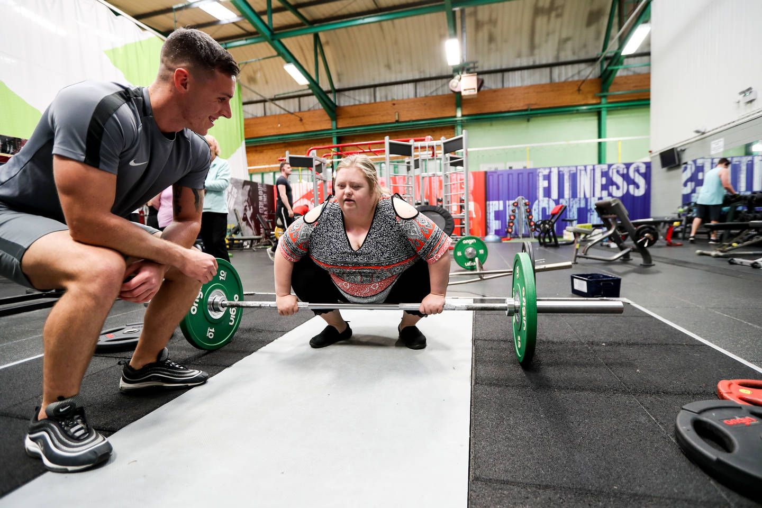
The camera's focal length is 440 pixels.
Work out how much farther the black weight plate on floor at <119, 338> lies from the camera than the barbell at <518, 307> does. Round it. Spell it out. Thirty-eight centimetres.
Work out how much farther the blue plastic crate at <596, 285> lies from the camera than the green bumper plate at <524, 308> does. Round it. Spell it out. One hundred thirteen centimetres.
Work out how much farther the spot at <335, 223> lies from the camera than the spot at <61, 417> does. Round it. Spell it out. Sixty-four centimetres.
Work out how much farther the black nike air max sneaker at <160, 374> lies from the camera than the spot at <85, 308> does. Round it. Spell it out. Forty-one centimetres.
